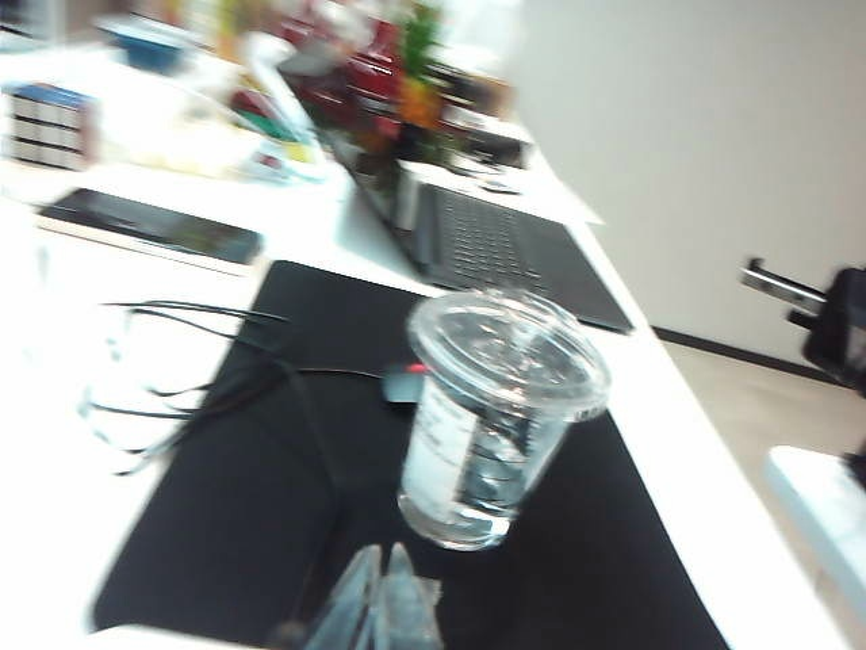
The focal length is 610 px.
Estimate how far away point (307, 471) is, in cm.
32.3
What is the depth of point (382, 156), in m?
0.863
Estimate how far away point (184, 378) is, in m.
0.368
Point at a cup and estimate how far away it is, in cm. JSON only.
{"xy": [516, 371], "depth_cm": 27.0}
